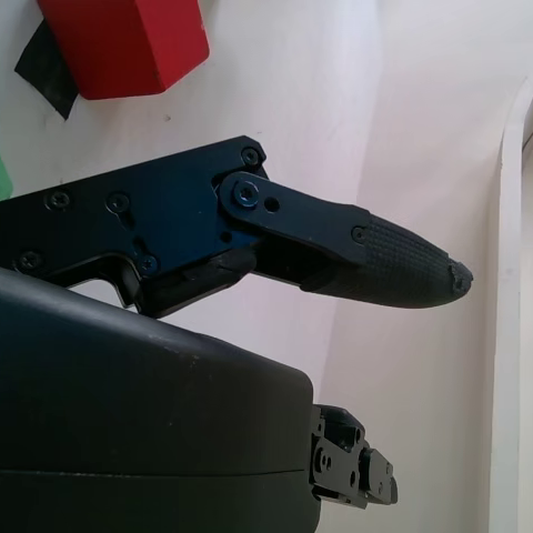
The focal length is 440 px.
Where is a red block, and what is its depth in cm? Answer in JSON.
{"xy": [126, 47], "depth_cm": 17.6}
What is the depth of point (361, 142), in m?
0.78
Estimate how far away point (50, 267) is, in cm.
7.5
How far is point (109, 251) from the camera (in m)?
0.08
